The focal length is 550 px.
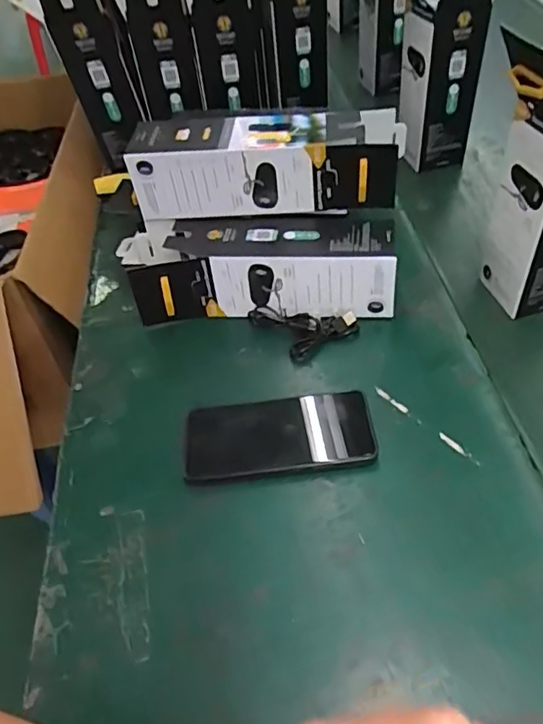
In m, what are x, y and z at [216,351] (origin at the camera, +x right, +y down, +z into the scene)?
(-0.055, -0.010, 0.568)

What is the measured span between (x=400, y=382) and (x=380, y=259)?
120mm

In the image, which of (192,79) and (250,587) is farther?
(192,79)

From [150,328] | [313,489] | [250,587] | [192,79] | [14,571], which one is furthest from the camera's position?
[14,571]

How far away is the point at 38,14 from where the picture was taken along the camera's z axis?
727 mm

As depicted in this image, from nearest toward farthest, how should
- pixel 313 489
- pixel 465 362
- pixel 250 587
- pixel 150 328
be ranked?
pixel 250 587 → pixel 313 489 → pixel 465 362 → pixel 150 328

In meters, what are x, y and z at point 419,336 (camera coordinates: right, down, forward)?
(0.153, -0.026, 0.566)

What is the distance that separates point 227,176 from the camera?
1.877ft

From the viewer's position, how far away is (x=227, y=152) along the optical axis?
1.821 feet

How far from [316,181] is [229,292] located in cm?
14.4

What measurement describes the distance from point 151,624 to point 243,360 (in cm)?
25.6

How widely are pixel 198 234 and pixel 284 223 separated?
3.59 inches

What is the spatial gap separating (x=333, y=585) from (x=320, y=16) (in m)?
0.749

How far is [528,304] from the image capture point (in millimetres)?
565

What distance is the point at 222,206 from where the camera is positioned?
59.9 centimetres

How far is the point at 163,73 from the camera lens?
0.729 m

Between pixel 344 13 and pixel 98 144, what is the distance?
0.722 metres

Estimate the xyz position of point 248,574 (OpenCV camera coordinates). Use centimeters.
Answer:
(-1.8, 16.3, 41.8)

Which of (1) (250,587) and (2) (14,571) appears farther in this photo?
(2) (14,571)

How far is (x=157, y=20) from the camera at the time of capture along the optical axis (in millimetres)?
704

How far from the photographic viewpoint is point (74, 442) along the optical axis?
1.684 ft

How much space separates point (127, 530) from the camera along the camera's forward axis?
446 mm

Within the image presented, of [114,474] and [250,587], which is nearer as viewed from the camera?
[250,587]
